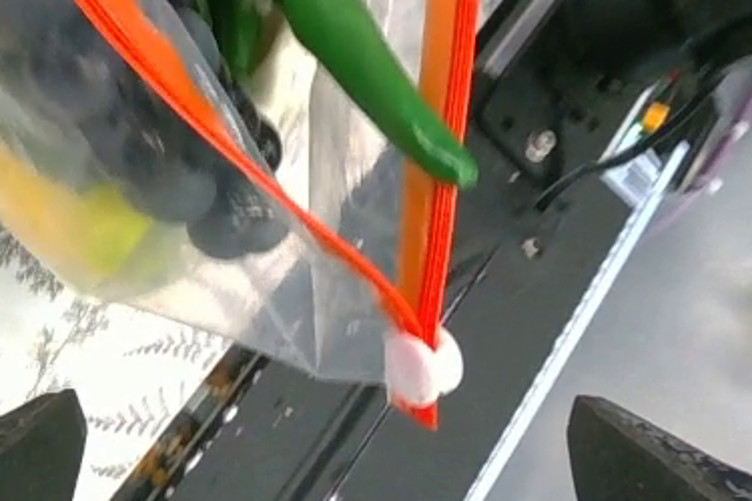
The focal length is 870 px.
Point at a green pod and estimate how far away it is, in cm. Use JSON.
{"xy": [343, 27], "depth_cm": 16.8}
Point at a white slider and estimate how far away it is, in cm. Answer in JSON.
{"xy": [420, 361], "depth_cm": 17.8}
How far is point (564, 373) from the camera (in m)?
0.447
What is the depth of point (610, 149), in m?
0.472
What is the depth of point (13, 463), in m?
0.115
